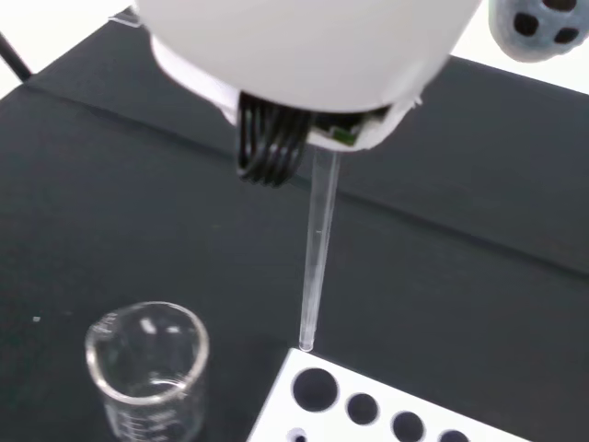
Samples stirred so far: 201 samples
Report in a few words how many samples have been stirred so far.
201 samples
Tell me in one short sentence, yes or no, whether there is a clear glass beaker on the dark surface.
Yes, a clear glass beaker is on the dark surface.
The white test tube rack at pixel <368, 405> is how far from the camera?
approx. 35.1 cm
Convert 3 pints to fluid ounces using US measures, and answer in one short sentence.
Three US pints equal 48 US fluid ounces.
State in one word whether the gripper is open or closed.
Closed
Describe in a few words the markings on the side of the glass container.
White printed graduation lines
